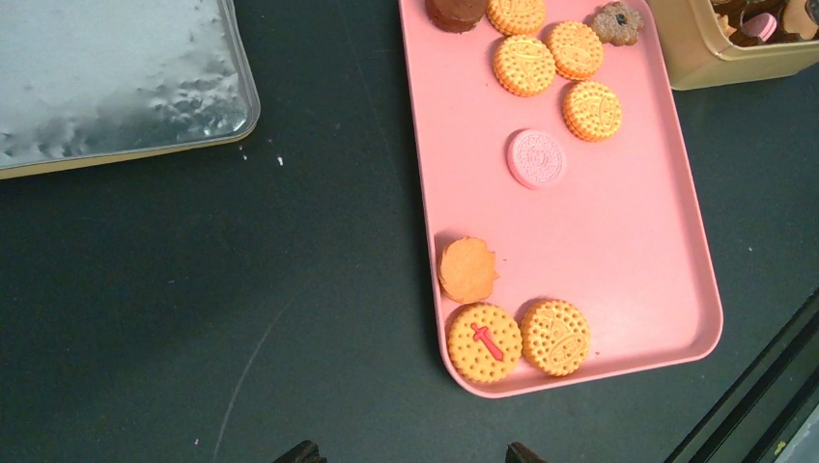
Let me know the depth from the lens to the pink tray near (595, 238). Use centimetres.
30.3 cm

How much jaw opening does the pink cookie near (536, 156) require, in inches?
1.7 in

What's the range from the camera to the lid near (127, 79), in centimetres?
23.9 cm

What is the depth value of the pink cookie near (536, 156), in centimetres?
29.7 cm

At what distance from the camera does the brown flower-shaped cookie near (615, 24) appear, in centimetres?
33.5 cm

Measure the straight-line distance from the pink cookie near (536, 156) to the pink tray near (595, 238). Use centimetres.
7.3 cm

